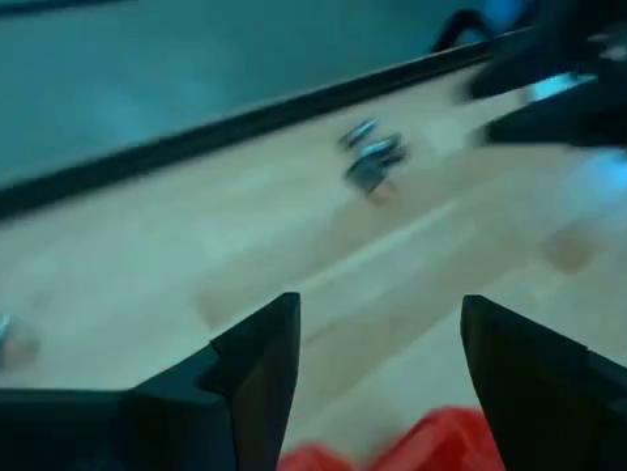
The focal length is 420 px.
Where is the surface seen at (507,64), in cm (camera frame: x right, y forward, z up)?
(10.6, 22.7, 9.3)

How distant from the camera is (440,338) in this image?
378 mm

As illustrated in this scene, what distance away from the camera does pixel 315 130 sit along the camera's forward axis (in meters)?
0.442

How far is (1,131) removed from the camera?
48.58 inches

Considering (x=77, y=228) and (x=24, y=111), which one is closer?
(x=77, y=228)

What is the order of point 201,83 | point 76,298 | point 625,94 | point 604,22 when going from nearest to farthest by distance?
point 625,94 < point 604,22 < point 76,298 < point 201,83

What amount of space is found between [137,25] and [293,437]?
1653mm

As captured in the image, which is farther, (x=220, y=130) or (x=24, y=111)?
(x=24, y=111)

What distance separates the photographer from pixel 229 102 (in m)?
1.514

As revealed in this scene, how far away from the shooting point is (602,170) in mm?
555

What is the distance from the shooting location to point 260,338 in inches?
3.12

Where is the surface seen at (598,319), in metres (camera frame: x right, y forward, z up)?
(0.307, 0.439, -0.091)

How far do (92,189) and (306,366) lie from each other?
22.4 cm

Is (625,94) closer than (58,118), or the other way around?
(625,94)

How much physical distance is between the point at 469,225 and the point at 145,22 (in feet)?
5.109

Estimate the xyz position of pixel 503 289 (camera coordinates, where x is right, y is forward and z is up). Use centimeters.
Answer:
(19.3, 42.1, -5.5)

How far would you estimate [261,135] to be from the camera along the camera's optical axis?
1.379ft

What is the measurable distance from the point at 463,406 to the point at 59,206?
36.8 cm

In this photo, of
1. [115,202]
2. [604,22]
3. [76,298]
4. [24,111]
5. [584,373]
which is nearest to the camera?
[584,373]

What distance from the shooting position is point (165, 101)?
143.7cm

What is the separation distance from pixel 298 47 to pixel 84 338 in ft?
5.480

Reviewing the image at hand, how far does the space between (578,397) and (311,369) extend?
291 millimetres

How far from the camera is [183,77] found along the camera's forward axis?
150.0cm
